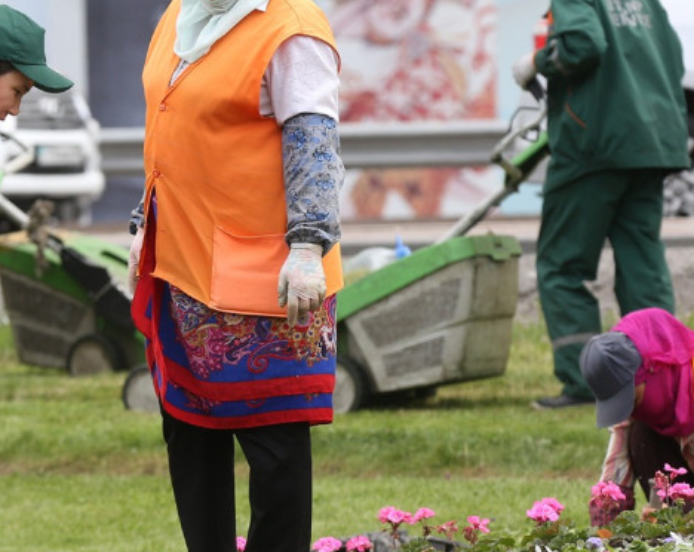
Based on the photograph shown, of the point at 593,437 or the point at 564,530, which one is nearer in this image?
the point at 564,530

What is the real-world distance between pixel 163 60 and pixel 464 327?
728 cm

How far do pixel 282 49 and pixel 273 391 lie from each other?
2.81ft

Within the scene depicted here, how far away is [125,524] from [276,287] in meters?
4.95

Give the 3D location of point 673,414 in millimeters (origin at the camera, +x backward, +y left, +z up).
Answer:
(-12199, -941, -399)

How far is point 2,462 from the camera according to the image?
17825 mm

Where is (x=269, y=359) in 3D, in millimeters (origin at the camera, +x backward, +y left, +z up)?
(-10515, 194, -208)

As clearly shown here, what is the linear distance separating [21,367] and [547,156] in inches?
202

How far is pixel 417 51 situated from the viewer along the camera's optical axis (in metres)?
35.0

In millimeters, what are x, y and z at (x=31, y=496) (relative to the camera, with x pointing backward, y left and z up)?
(-16535, 1234, -863)

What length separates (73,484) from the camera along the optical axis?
16.8m

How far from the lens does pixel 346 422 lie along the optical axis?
17.7 m

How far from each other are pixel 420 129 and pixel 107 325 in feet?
41.7

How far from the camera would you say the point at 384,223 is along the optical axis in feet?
108

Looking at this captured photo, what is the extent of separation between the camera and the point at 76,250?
787 inches

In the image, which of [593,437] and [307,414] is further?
[593,437]

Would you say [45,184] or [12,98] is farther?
[45,184]

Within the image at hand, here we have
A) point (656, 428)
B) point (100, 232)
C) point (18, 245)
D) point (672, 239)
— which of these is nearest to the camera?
point (656, 428)

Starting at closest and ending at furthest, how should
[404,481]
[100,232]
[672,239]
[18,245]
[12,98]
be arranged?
1. [12,98]
2. [404,481]
3. [18,245]
4. [672,239]
5. [100,232]

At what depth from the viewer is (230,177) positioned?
10.5 metres

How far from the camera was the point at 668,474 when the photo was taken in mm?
11604

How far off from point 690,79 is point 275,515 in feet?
47.4

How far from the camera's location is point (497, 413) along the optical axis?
716 inches
